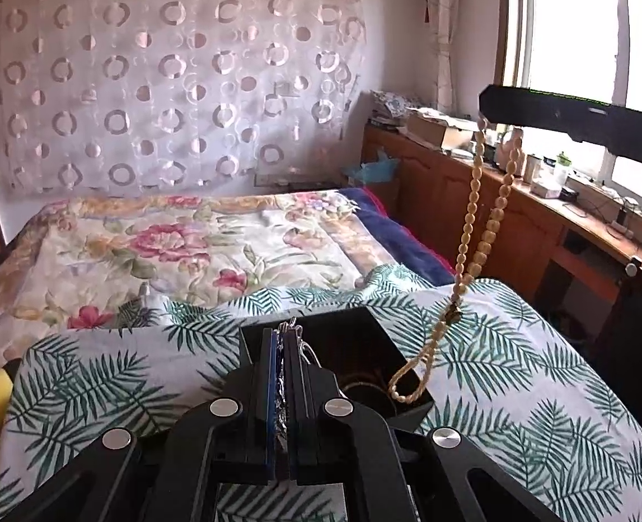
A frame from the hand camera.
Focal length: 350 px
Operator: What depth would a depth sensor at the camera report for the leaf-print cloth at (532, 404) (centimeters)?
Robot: 31.2 centimeters
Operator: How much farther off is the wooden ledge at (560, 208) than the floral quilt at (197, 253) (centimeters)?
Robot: 18.3 centimeters
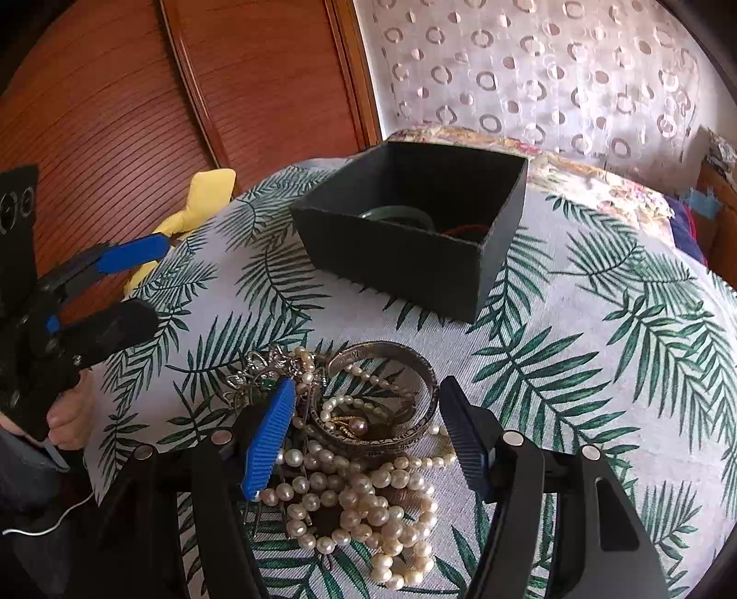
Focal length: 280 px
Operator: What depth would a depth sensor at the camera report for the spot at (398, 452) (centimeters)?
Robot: 10.6 centimeters
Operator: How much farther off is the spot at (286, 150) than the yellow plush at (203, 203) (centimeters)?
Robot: 39.0 centimeters
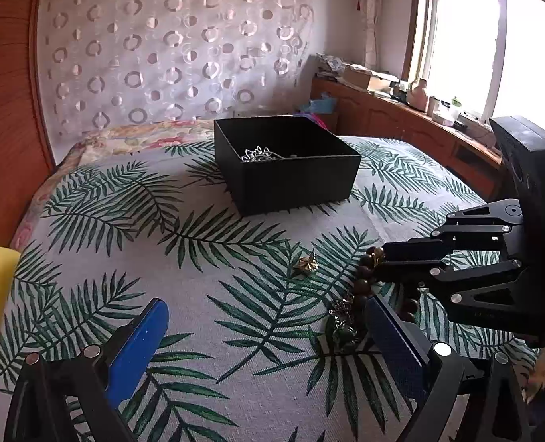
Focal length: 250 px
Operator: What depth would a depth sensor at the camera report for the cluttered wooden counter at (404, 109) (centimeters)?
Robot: 128.9 centimeters
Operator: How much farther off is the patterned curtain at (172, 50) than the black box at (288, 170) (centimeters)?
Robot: 125.0 centimeters
